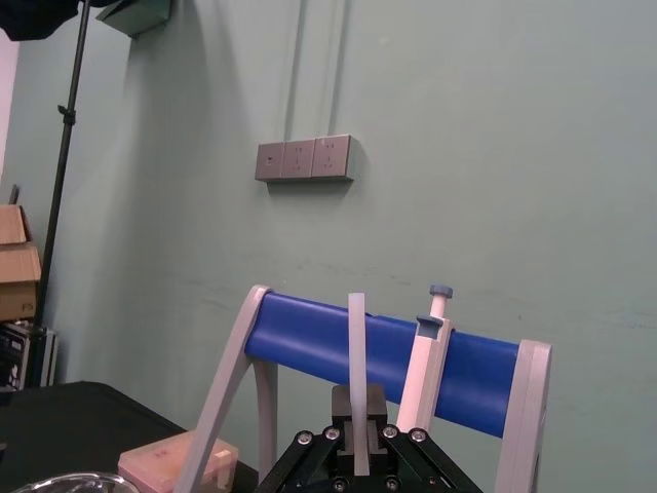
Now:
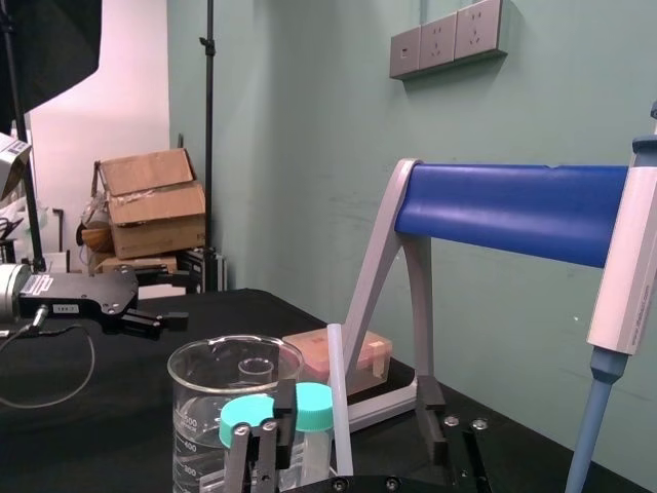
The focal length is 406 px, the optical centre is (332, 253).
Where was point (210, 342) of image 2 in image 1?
[35, 487]
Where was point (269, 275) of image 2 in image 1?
[111, 356]
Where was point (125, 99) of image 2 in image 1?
out of view
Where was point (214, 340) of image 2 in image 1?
[39, 484]
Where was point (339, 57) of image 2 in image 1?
[209, 148]
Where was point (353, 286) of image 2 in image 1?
[206, 373]
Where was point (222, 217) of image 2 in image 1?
[59, 285]
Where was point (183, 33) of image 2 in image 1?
[36, 80]
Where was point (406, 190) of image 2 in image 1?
[256, 316]
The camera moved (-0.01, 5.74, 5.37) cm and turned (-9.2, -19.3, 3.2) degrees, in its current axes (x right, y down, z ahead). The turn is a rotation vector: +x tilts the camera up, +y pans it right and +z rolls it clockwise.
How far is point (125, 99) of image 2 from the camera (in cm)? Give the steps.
Same point in image 1: out of view, so can't triangulate
Estimated depth ≈ 245.6 cm
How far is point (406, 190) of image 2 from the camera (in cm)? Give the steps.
Same point in image 1: (256, 316)
Lens distortion: small
Without the rotation = (256, 316) rotated by (9.2, 19.3, -3.2) degrees = (396, 250)
Parallax in y = 250 - 190 = 60 px
Pixels from centre = 250 - 253 = -3 px
Depth = (focal length · move down - pixels from centre · move ahead) / parallax = (406 · 5.74 - (-3) · 5.37) / 60 = (2330.44 - (-16.11)) / 60 = 2346.55 / 60 = 39.1 cm
